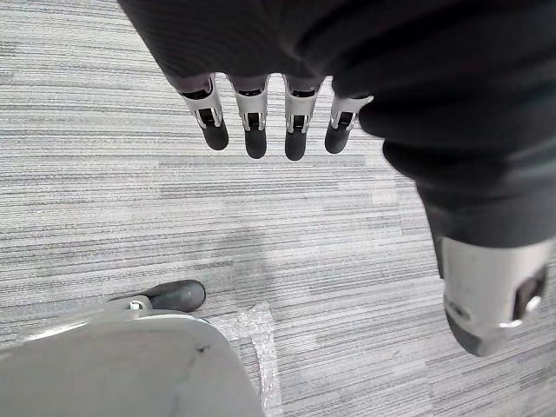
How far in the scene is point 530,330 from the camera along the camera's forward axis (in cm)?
81.7

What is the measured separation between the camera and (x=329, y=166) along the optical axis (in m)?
0.707

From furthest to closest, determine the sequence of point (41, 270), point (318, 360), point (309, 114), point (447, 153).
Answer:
point (318, 360), point (41, 270), point (309, 114), point (447, 153)

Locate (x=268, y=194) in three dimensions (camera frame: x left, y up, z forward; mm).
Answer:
(41, 55, 644)

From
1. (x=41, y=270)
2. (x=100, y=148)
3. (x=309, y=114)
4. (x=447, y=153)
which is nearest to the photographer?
(x=447, y=153)

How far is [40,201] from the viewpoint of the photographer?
0.511 meters

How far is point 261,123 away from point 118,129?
54.7 centimetres

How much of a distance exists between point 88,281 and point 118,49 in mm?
503

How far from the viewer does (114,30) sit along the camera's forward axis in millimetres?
588

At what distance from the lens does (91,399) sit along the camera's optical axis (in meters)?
0.143

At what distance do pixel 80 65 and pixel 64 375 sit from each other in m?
0.666

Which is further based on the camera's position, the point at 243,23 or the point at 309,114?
the point at 309,114

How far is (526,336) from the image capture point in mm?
808

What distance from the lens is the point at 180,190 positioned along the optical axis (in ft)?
1.915

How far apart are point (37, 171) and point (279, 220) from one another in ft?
1.633

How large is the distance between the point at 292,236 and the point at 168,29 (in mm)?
591

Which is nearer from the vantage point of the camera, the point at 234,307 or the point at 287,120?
the point at 287,120

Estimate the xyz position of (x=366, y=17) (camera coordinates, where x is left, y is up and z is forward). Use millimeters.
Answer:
(-16, 39, 51)

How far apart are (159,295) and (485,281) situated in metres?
0.554

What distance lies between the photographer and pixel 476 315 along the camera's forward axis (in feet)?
0.288

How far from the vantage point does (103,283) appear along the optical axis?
524mm

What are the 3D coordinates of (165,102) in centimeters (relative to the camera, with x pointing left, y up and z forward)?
(27.2, 25.9, 59.9)

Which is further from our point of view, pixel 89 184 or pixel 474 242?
pixel 89 184
